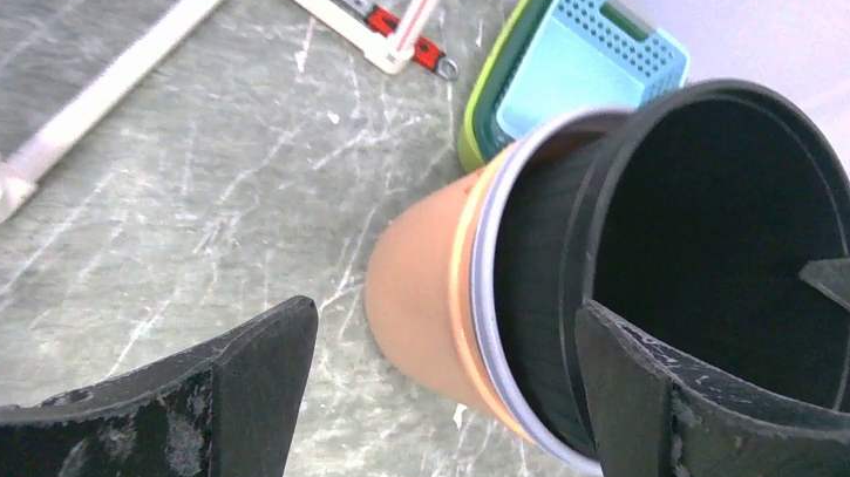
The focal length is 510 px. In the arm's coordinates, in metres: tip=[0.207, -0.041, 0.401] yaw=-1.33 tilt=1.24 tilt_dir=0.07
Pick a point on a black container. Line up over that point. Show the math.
Black container: pixel (668, 225)
Spot straight below the gripper: (273, 374)
Error right in the image ≈ 0.246 m
Error up in the image ≈ 0.109 m
Image right, in the arm's axes = (cos(yaw), sin(yaw)) = (cos(-1.33), sin(-1.33)) = (0.238, -0.971)
Image up, in the arm's axes = (-sin(yaw), cos(yaw)) = (0.971, 0.238)
Move = error right × image right + error up × image up = 0.246 × (0.238, -0.971) + 0.109 × (0.971, 0.238) = (0.164, -0.213) m
New position = tip + move = (0.207, -0.041) + (0.164, -0.213) = (0.371, -0.254) m
Distance to move = √(0.164² + (-0.213)²) = 0.269 m
Already lined up (within 0.02 m)? 0.269 ≥ 0.02, so no
